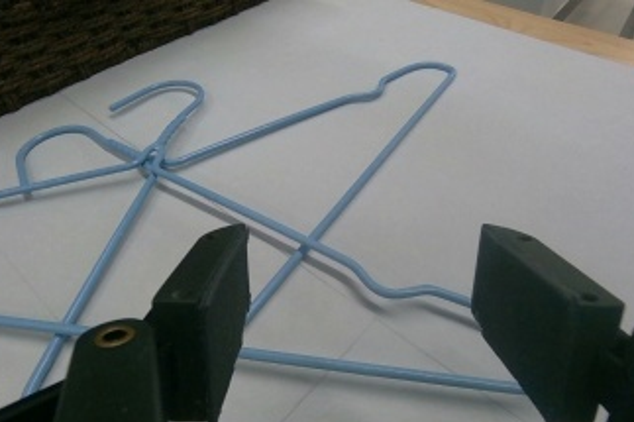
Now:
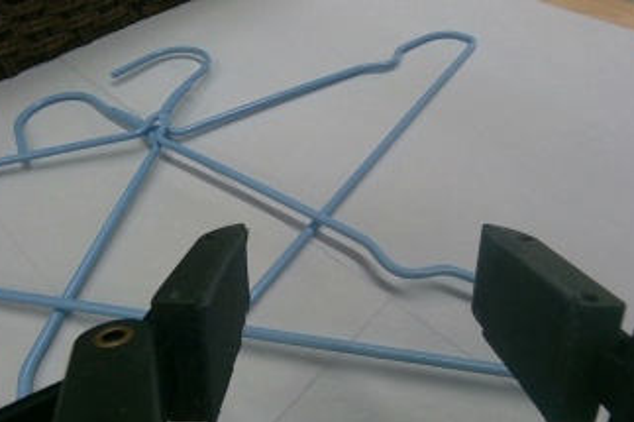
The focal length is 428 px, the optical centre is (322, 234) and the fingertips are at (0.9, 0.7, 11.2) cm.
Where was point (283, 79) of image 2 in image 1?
[274, 110]
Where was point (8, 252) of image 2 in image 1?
[10, 280]
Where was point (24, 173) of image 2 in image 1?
[26, 204]
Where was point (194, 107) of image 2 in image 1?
[189, 137]
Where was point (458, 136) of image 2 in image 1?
[439, 161]
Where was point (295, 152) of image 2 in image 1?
[285, 179]
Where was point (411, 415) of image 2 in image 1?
out of view
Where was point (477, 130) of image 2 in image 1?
[458, 155]
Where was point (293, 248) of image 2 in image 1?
[283, 271]
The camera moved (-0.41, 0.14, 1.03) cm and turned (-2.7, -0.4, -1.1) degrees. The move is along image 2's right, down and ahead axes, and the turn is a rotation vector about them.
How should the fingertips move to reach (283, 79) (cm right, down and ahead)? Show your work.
Same point in image 1: (274, 110)
Lens distortion: small
Corrected for the turn = (274, 110) rotated by (2.7, 0.4, 1.1) degrees = (279, 87)
Parallax in y = 87 - 79 = 8 px, too small to triangulate
Estimated depth ≈ 27.6 cm
Right of the camera = (x - centre x) · depth / focal length = (283 - 322) · 27.6 / 428 = -2.5 cm
Down from the camera = (y - centre y) · depth / focal length = (79 - 234) · 27.6 / 428 = -10.0 cm
Offset = (right, down, depth) - fingertips = (-2.5, -10.0, 27.6) - (0.9, 0.7, 11.2) = (-3.4, -10.7, 16.4) cm
Would the fingertips close on that exact spot? no
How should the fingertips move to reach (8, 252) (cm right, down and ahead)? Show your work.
Same point in image 1: (10, 280)
Lens distortion: small
Corrected for the turn = (10, 280) rotated by (2.7, 0.4, 1.1) degrees = (15, 254)
Parallax in x = 15 - 8 = 7 px, too small to triangulate
Estimated depth ≈ 19.4 cm
Right of the camera ≈ -14.4 cm
Down from the camera ≈ 0.8 cm
Offset = (right, down, depth) - fingertips = (-14.4, 0.8, 19.4) - (0.9, 0.7, 11.2) = (-15.3, 0.1, 8.2) cm
Would the fingertips close on that exact spot? no
